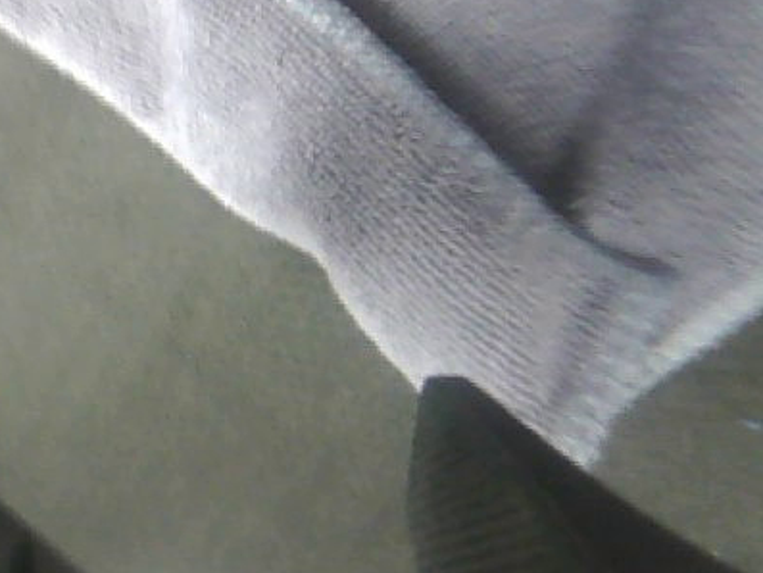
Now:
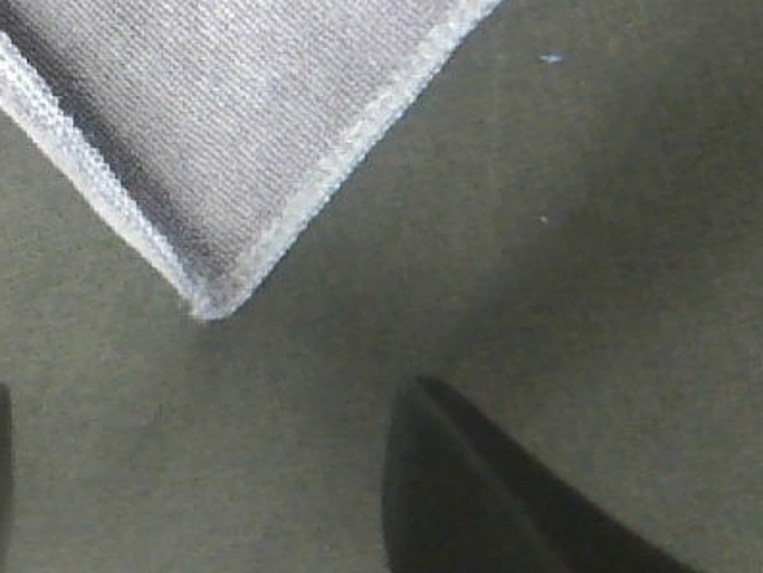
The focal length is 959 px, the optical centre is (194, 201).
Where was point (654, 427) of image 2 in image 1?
out of view
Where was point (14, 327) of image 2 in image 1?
[187, 489]
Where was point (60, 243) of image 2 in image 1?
[230, 439]
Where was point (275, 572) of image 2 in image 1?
out of view
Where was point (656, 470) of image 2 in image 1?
out of view
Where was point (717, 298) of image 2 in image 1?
out of view
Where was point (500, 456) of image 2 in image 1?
on the gripper
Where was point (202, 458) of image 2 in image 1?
out of view
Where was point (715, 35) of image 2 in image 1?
out of view
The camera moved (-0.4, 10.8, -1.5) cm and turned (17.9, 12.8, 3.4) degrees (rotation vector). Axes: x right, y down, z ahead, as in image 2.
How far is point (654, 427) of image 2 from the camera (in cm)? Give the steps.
In image 1: out of view, so can't triangulate
Estimated depth ~ 18.2 cm
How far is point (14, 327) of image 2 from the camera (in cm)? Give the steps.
In image 1: (187, 489)
Lens distortion: small
Without the rotation = (187, 489) rotated by (-17.9, -12.8, -3.4) degrees = (-22, 885)
Disparity in y = 885 - 327 = 558 px
Pixels from centre = 885 - 201 = 684 px
Depth = (focal length * move down - pixels from centre * move ahead) / disparity = (959 * 10.8 - 684 * (-1.5)) / 558 = (10357.2 - (-1026)) / 558 = 11383.2 / 558 = 20.4 cm
